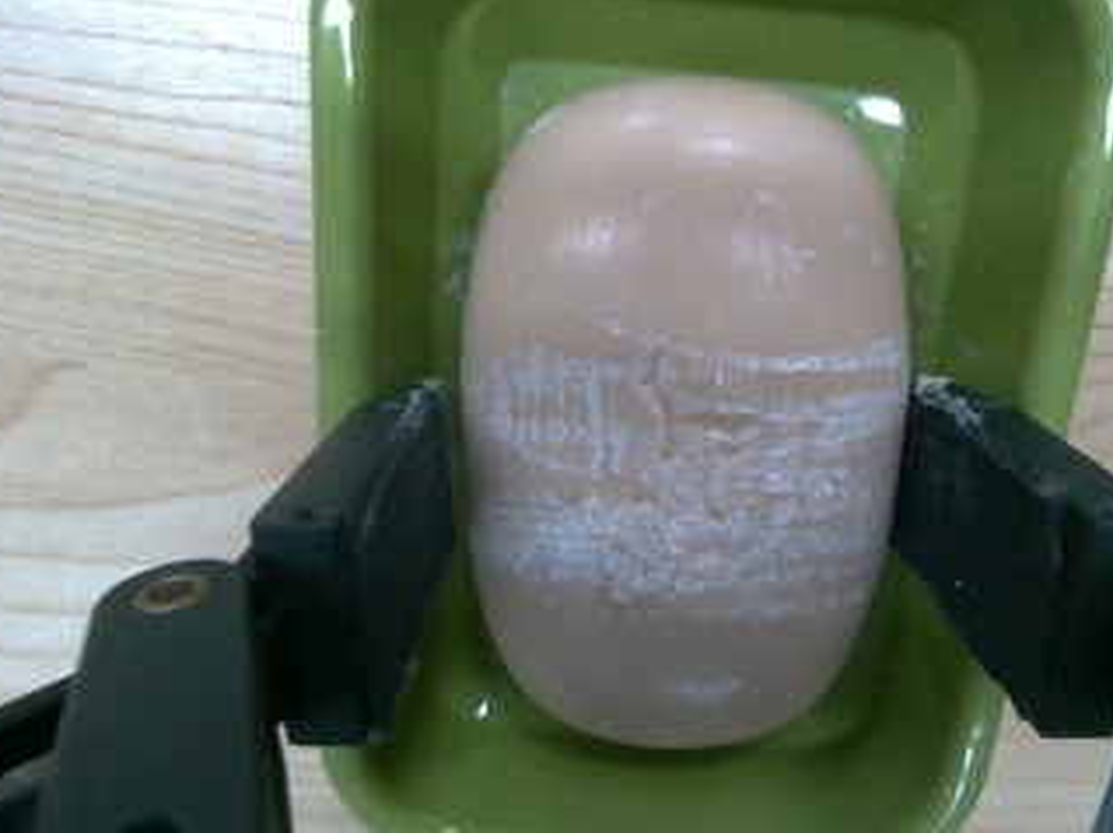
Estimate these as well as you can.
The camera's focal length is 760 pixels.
Which side edge of the image, left or right, would the green dish @ [981, 85] reach if pushed sideways along the longest route out?
left

Would the horizontal pixel coordinate of the centre be smaller than that of the green dish @ [981, 85]?
yes

